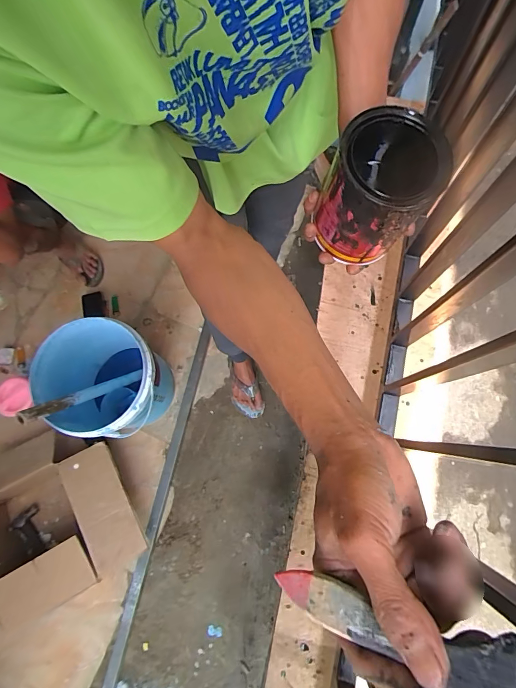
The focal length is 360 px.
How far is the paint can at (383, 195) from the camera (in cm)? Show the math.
Opposite edges: (422, 115), (324, 251)
Real span ≈ 17.5 cm
Span in pixels = √((422 - 324)² + (251 - 115)²) = 168 px
Depth = focal length · real span / span in pixels = 360 · 17.5 / 168 = 37.5 cm
